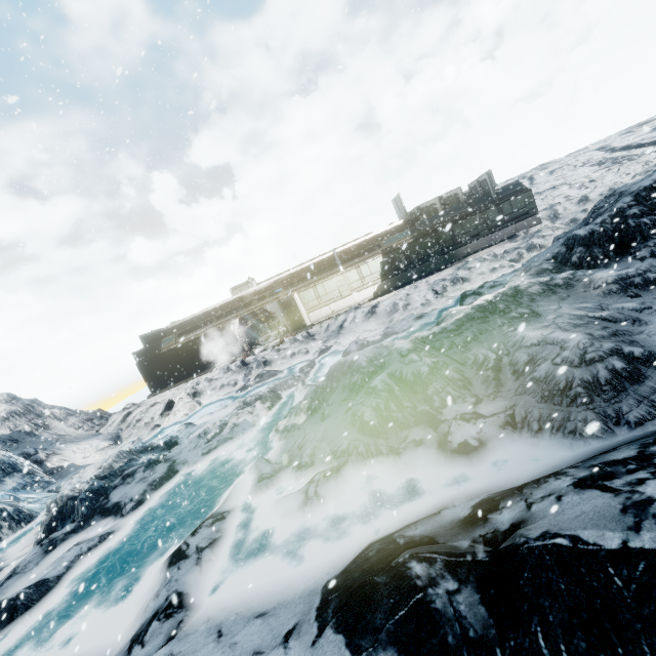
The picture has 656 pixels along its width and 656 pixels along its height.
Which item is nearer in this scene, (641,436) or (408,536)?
(408,536)

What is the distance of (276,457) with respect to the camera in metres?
9.44

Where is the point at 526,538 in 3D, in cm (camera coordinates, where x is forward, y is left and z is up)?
(341, -206, -219)

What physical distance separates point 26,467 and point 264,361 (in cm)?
1329

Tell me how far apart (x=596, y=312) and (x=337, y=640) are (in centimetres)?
908

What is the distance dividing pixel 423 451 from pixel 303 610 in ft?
11.7

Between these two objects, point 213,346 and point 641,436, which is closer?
point 641,436

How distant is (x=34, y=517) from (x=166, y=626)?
40.6ft

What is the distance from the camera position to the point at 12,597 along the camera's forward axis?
7.64 meters

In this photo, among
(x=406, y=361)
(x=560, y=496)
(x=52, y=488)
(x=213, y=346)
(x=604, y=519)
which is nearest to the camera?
(x=604, y=519)

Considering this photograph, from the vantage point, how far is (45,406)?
22.5 meters

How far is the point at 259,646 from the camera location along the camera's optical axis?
4238 millimetres

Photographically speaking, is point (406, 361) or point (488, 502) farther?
point (406, 361)

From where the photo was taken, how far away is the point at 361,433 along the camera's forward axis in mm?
8008

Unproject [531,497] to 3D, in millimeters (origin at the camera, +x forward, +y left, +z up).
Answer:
(4070, -2525, -2105)

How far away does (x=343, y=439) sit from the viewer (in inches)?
326

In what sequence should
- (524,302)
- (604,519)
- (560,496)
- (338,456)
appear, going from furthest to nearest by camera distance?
(524,302) > (338,456) > (560,496) > (604,519)

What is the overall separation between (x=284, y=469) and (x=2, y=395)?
951 inches

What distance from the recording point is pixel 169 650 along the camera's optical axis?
485 cm

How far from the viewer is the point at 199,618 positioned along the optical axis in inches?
211

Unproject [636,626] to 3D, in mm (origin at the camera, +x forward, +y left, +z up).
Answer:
(2484, -2333, -2263)

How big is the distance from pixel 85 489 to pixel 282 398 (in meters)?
7.51

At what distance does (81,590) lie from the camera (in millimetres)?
7852
